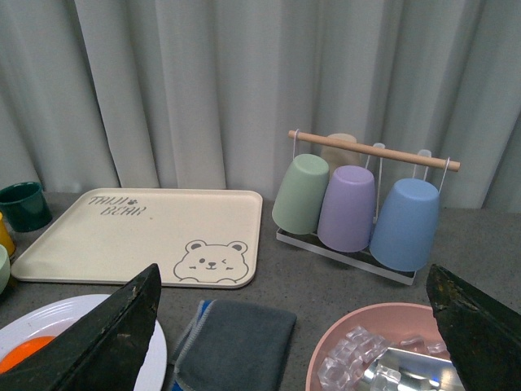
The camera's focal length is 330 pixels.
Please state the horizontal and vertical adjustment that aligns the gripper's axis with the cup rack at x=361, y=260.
The alignment correction needed for the cup rack at x=361, y=260 in the gripper frame is 14.5 centimeters right and 26.1 centimeters down.

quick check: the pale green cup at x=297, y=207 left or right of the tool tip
The answer is right.

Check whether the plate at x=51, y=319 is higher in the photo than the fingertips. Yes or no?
No.

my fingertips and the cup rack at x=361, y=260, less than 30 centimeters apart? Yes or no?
no

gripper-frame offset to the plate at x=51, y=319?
27.0 centimeters left, 26.1 centimeters down and 19.5 centimeters forward, relative to the hand.

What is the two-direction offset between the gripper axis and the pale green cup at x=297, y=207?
To center the pale green cup at x=297, y=207 on the tool axis, the gripper moves 4.5 centimeters right and 18.2 centimeters down.

